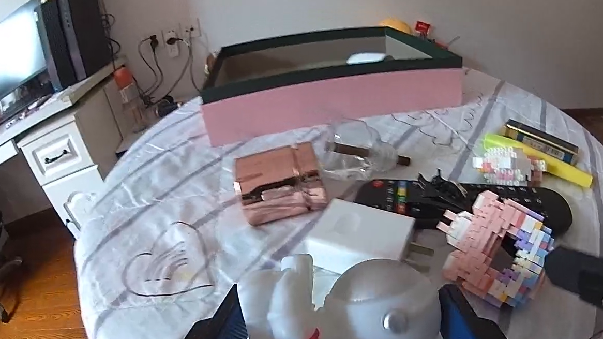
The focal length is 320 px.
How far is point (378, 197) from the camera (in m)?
0.207
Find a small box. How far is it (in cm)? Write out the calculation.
Pixel: (279, 183)
Edges: (237, 193), (319, 173)
Apparent size = √((319 - 237)² + (193 - 173)²) = 84 px
Real size ≈ 5.1 cm
Depth = focal length × real size / apparent size = 320 × 5.1 / 84 = 19.4 cm
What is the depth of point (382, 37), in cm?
49.3
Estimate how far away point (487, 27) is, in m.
1.442
